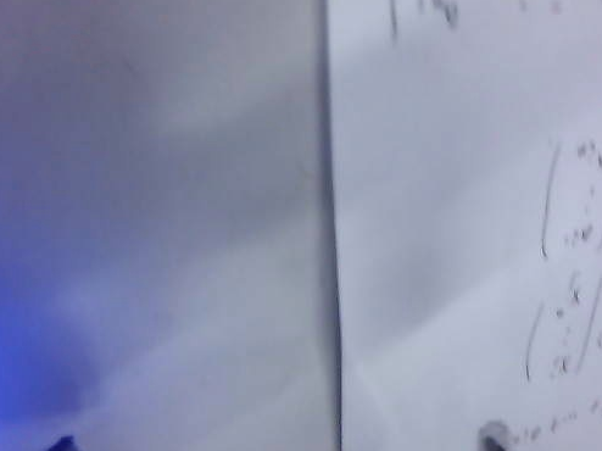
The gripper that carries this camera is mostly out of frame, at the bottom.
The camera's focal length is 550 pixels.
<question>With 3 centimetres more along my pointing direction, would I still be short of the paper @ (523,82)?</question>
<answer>yes</answer>
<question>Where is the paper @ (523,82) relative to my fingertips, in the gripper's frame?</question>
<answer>right by 4.7 centimetres / up by 4.8 centimetres / forward by 5.1 centimetres</answer>
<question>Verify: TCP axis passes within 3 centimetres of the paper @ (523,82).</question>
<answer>no</answer>
